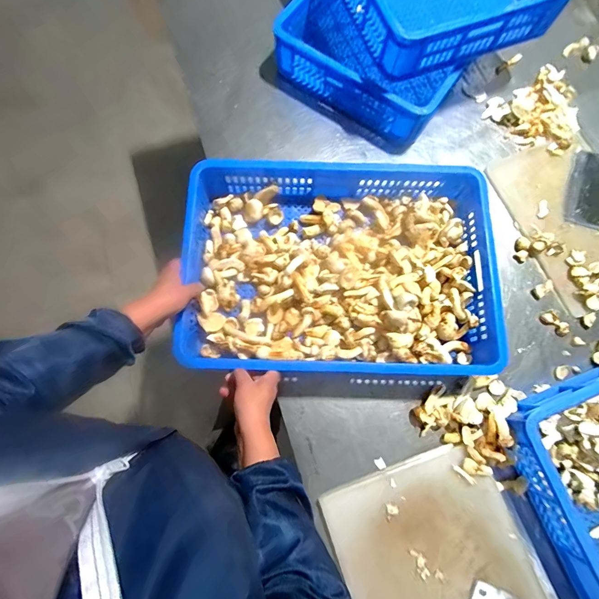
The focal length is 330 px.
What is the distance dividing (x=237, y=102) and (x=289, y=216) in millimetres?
340

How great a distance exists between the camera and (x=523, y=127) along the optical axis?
2.703 feet

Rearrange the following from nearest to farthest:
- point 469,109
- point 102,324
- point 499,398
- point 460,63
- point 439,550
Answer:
point 102,324, point 439,550, point 499,398, point 460,63, point 469,109

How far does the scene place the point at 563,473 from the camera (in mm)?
612

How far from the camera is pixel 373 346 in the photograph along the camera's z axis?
652 millimetres

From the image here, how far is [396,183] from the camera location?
0.720 meters

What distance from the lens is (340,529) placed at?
570 millimetres

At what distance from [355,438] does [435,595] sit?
0.274 meters

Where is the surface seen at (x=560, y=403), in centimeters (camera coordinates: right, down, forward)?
(45.7, 18.3, 58.9)

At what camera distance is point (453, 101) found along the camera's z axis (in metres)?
0.858

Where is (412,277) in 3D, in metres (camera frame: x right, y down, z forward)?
(0.230, -0.045, 0.683)

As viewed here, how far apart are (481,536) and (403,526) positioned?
13.7cm

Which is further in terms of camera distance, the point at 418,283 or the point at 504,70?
the point at 504,70

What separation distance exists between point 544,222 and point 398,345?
1.531 ft

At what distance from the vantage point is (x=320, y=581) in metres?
0.329

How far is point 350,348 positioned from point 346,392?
0.093m

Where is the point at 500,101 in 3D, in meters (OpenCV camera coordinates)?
(0.490, -0.483, 0.839)

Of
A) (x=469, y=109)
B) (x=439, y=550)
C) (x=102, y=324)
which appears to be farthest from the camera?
(x=469, y=109)

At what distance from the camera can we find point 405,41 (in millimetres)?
650

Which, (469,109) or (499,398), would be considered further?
(469,109)

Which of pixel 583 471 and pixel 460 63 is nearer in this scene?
pixel 583 471

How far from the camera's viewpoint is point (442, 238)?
717 mm

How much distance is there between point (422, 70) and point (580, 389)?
71.7 centimetres
